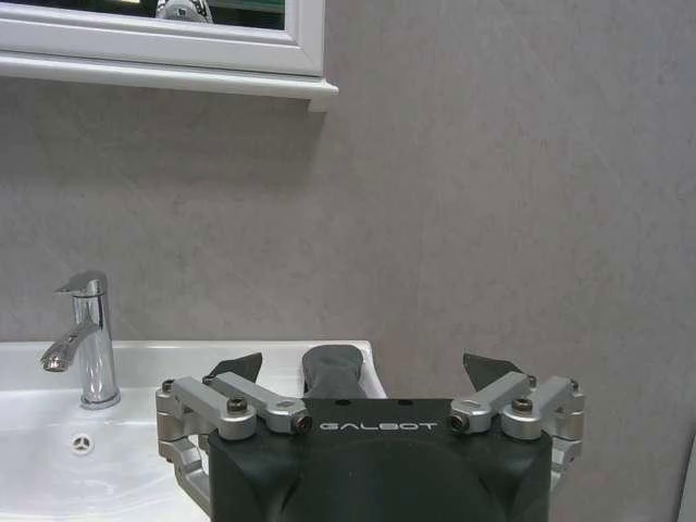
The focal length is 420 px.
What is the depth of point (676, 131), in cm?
71.0
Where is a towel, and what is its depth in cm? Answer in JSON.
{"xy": [332, 371], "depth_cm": 59.7}
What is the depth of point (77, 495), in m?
0.526
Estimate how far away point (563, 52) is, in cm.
66.0
